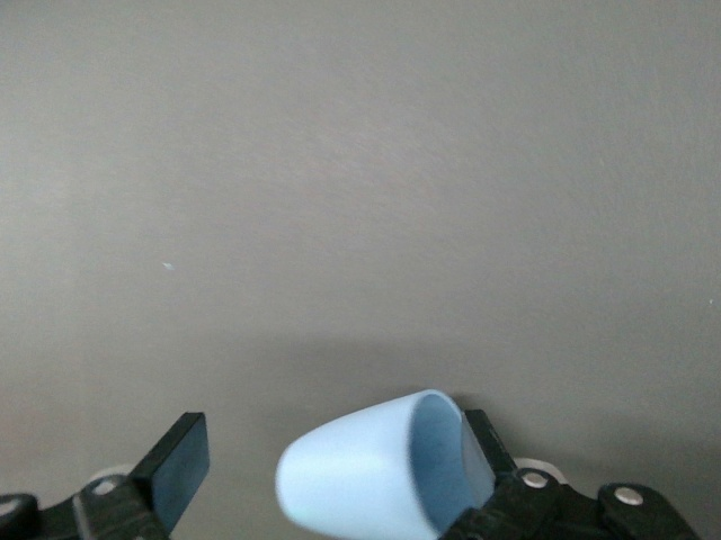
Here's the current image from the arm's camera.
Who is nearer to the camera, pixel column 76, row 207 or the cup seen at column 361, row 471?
The cup seen at column 361, row 471

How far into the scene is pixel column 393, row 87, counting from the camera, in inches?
11 in

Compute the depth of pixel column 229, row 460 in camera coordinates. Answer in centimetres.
36 cm

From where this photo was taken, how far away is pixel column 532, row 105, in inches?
10 in

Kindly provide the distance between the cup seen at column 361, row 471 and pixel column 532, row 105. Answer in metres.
0.22 m

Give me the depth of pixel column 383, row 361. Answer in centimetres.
29 cm

